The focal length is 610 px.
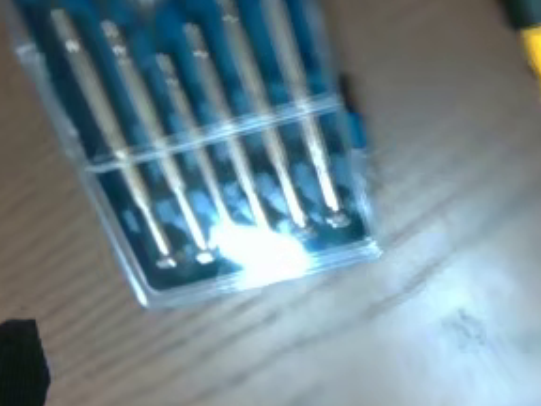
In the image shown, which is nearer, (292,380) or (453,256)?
(453,256)

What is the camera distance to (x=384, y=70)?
15.6cm

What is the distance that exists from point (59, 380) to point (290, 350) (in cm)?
7.7

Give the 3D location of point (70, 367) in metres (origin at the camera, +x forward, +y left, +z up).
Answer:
(0.210, 0.064, -0.053)

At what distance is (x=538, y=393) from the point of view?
20.6 cm

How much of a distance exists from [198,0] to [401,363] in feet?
0.43

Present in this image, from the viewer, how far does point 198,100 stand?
6.15 inches

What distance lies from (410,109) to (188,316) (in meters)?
0.10

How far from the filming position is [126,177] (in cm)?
16.9

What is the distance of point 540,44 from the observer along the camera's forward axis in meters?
0.14

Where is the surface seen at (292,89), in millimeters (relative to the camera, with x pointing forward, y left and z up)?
(153, -6, 29)

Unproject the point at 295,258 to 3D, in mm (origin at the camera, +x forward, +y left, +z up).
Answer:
(176, -8, -15)

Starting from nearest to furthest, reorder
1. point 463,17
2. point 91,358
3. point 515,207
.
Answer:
1. point 463,17
2. point 515,207
3. point 91,358

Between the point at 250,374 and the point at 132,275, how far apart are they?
0.179 ft

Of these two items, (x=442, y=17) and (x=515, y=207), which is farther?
(x=515, y=207)

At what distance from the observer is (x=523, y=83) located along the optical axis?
15.5 cm

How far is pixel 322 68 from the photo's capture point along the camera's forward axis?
152 mm

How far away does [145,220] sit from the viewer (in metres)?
0.17

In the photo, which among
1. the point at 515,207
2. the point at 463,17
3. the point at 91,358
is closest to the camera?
the point at 463,17

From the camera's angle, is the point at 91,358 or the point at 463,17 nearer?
the point at 463,17

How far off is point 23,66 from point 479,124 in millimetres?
122

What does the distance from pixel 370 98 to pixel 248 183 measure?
0.04 m

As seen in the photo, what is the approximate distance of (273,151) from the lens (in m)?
0.16
